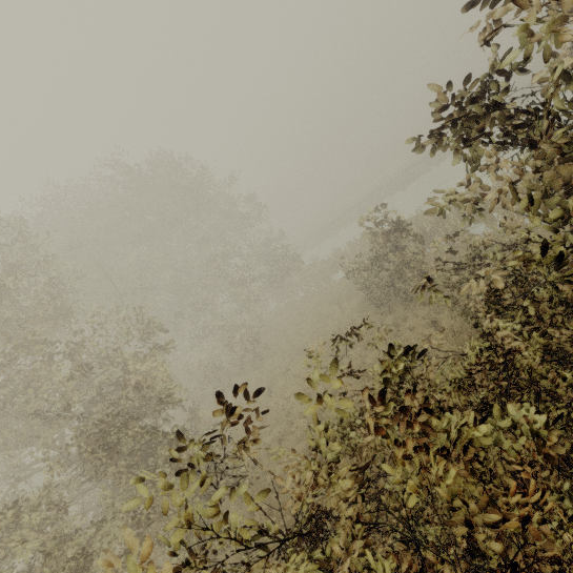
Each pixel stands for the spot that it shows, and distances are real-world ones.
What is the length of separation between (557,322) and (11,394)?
11.0 metres

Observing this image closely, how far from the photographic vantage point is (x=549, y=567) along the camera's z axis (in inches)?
110

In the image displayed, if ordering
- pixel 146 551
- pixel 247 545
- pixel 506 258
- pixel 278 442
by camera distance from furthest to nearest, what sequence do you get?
pixel 278 442, pixel 506 258, pixel 247 545, pixel 146 551

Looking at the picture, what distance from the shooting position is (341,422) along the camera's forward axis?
486 centimetres

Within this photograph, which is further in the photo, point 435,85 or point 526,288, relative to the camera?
point 526,288

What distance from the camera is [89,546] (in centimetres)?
779

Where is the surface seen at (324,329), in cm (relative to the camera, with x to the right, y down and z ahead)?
(201, 219, 1759)

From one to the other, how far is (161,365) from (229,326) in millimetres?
12141

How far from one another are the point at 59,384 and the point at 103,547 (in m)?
4.66

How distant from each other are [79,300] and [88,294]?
3769 millimetres

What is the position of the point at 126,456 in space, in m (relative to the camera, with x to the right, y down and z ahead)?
(-3.81, 4.06, 8.54)

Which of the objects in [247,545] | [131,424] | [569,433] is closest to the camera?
[247,545]

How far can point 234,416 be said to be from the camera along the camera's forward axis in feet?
8.11

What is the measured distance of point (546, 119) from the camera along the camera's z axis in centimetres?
243

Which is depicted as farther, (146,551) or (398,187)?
(398,187)

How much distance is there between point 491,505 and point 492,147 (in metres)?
3.10

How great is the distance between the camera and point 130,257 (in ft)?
67.9

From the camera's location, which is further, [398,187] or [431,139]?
[398,187]

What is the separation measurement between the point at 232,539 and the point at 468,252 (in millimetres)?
8726

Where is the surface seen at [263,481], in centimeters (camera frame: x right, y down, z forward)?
(-70, 611, 1105)

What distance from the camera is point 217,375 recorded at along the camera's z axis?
20483mm

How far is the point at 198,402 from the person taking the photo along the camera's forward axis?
18.9 meters
